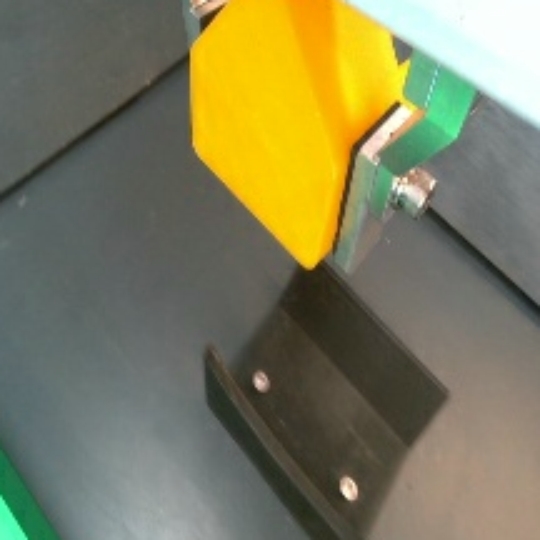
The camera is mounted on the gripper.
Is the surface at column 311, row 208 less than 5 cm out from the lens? No.
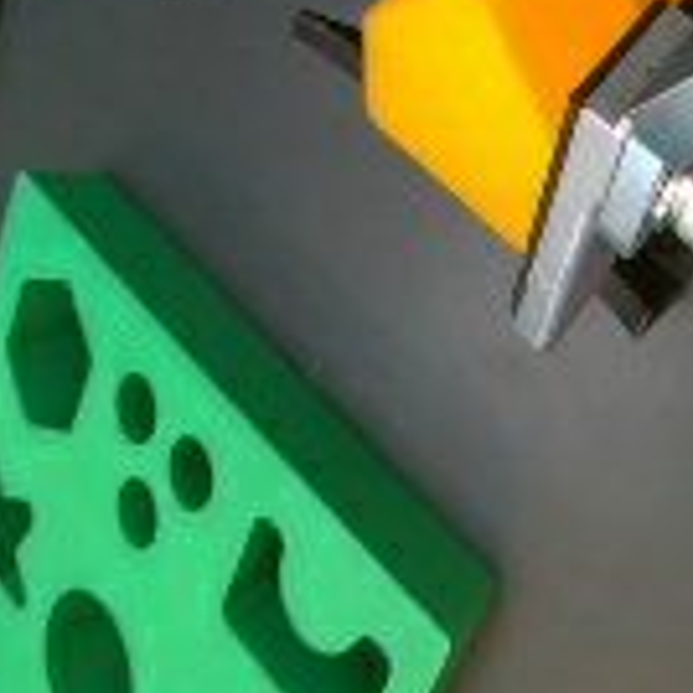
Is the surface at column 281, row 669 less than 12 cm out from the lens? No.
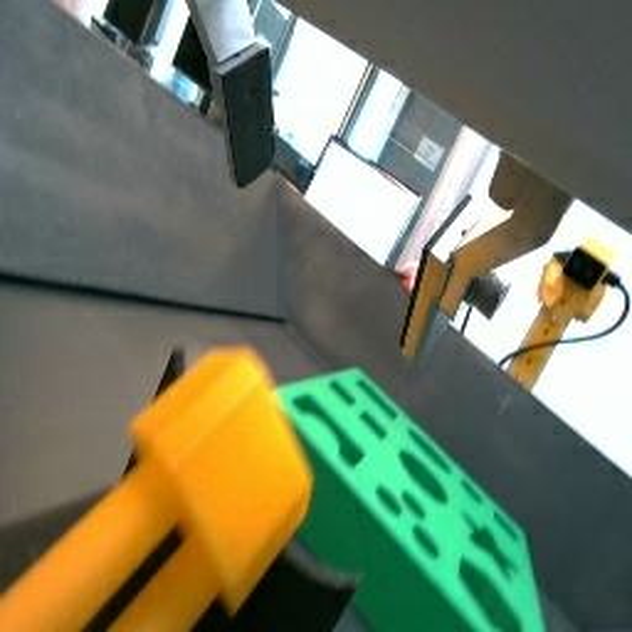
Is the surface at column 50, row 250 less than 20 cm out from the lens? No.
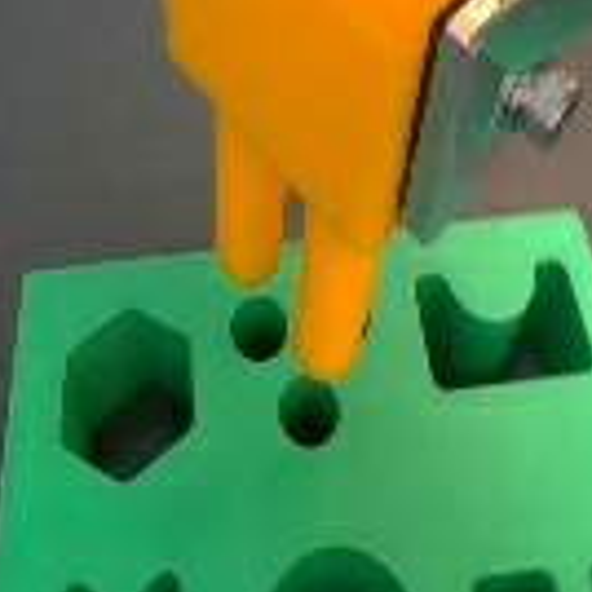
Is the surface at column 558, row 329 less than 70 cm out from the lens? Yes.
